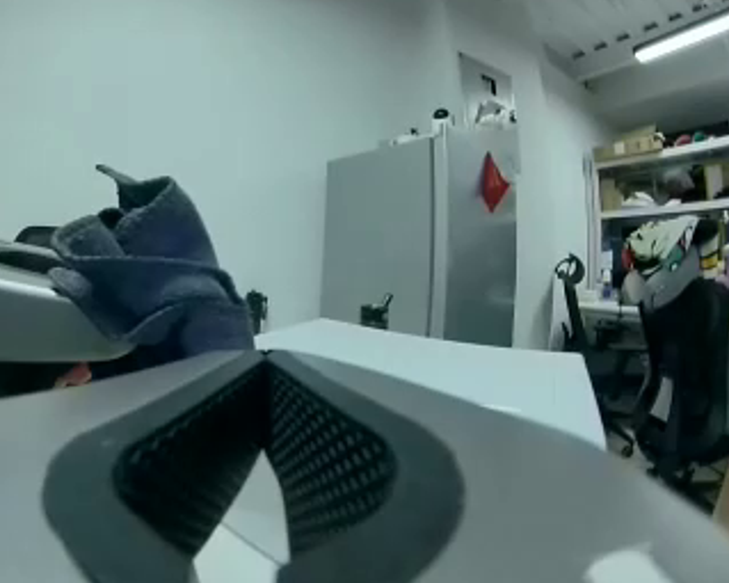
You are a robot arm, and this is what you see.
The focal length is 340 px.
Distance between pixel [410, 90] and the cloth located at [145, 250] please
185.7 cm

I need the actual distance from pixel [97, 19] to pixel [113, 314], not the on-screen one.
148.1 cm

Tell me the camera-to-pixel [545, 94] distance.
241.2 cm

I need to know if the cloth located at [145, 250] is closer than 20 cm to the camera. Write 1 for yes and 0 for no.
1

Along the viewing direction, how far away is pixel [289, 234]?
136.7 cm

